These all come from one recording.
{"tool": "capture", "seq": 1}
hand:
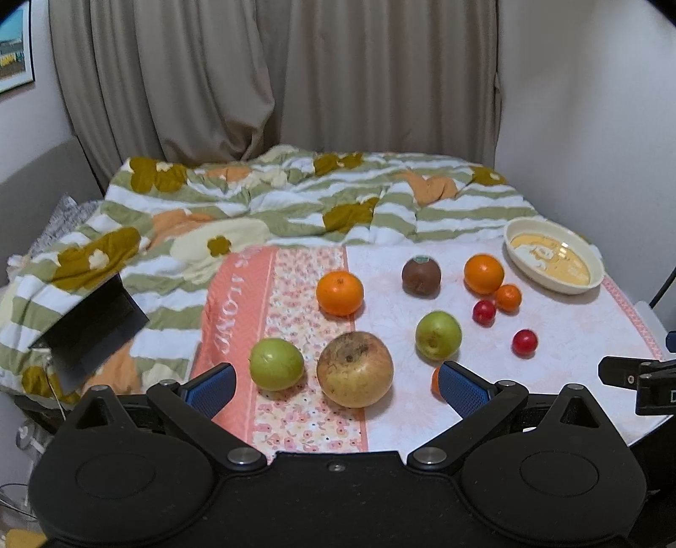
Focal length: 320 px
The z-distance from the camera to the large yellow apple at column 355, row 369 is 26.6 cm.
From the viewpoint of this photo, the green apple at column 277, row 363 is 29.2 cm away.
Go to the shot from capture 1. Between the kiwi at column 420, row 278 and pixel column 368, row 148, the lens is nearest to the kiwi at column 420, row 278.
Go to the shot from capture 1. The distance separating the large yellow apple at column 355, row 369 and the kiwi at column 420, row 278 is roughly 18.0 cm.
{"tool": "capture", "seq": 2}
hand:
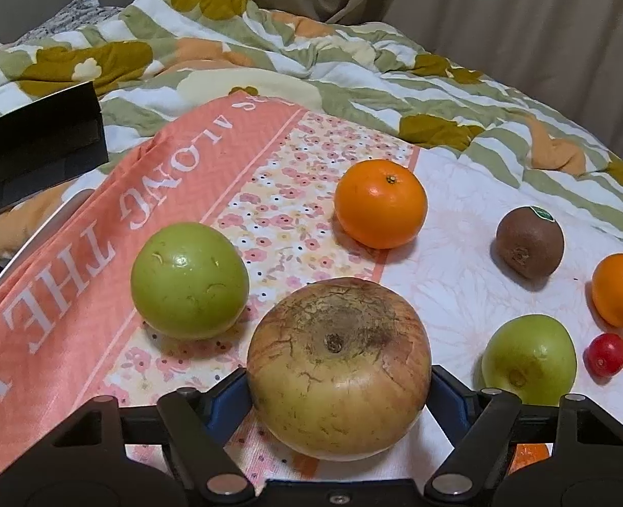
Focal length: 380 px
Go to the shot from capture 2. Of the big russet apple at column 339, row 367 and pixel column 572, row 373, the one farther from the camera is pixel column 572, row 373.
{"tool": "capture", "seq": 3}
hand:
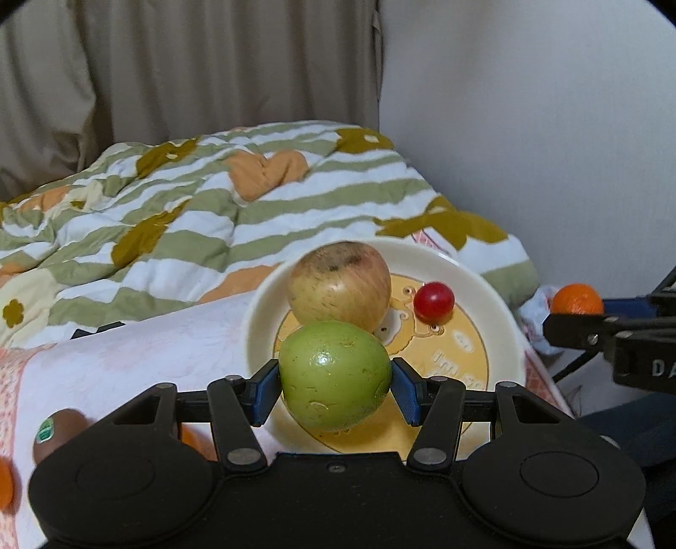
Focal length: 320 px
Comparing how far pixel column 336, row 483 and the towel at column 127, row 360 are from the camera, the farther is the towel at column 127, row 360.
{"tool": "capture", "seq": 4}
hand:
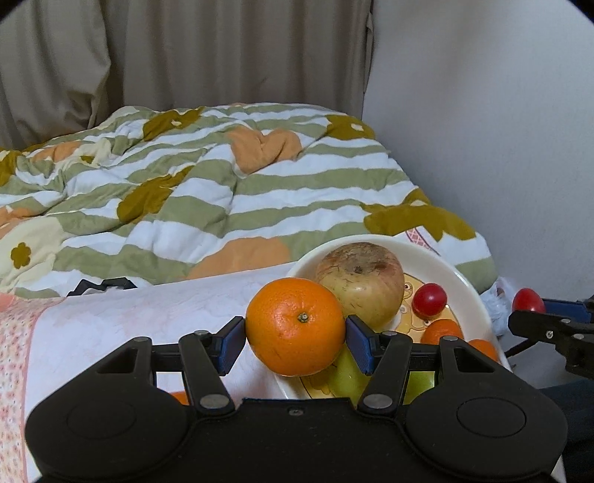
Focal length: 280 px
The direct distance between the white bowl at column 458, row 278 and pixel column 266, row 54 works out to 119.7 cm.
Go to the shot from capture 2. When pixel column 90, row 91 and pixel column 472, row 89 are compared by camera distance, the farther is pixel column 472, row 89.
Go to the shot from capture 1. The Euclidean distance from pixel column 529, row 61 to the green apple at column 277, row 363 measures 148.2 cm.
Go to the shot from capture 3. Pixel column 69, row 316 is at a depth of 44.8 cm.
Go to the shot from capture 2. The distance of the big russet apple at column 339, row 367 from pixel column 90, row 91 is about 64.2 cm.
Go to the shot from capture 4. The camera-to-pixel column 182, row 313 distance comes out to 22.9 cm.
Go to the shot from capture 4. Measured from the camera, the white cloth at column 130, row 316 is 22.0 cm away.
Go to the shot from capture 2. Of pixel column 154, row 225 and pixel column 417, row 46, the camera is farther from pixel column 417, row 46.
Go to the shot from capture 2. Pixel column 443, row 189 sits 29.7 cm from the camera.
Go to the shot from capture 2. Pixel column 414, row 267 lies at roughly 23.4 cm from the camera.
